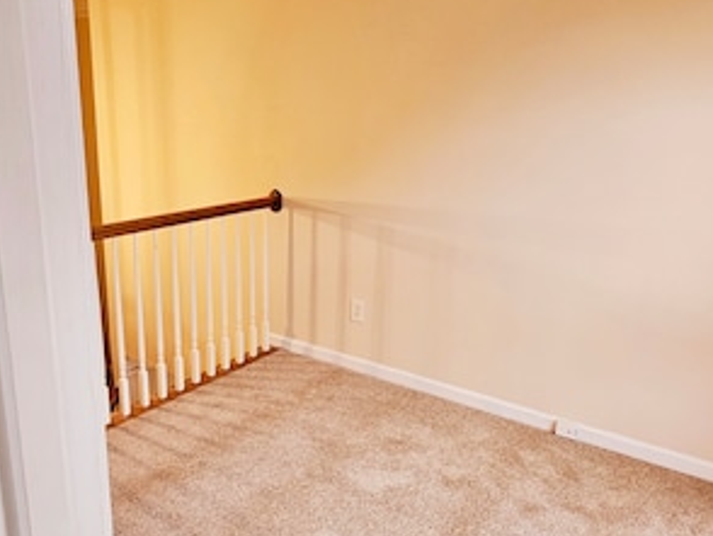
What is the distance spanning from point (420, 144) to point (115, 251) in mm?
2291

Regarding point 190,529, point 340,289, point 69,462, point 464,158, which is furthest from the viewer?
point 340,289

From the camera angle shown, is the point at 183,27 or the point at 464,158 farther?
the point at 183,27

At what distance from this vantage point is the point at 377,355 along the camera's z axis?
3325mm

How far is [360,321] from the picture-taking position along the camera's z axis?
11.0 feet

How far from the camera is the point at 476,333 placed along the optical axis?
9.82ft

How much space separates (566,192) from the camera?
2.65 m

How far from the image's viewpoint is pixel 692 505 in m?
2.42

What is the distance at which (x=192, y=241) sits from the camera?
10.2 ft

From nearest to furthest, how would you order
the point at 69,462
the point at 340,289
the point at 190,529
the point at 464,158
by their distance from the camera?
1. the point at 69,462
2. the point at 190,529
3. the point at 464,158
4. the point at 340,289

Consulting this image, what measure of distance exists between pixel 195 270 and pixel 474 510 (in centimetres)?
171

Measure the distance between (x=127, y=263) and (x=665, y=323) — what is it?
332 centimetres

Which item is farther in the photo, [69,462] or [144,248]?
[144,248]

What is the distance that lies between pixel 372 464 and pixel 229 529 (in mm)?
655

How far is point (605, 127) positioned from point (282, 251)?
1.75 metres

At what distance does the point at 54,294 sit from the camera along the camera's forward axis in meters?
0.44

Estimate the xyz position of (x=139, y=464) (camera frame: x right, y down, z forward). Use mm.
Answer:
(-876, 784, 2502)

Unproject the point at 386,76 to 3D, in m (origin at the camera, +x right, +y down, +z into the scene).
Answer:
(0.12, -0.87, 2.96)

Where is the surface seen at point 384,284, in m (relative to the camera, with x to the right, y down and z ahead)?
(0.12, 0.09, 3.21)

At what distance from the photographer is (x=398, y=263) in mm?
3146

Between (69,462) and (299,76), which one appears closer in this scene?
(69,462)

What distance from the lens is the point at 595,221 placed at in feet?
8.55

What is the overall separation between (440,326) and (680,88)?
1381 millimetres
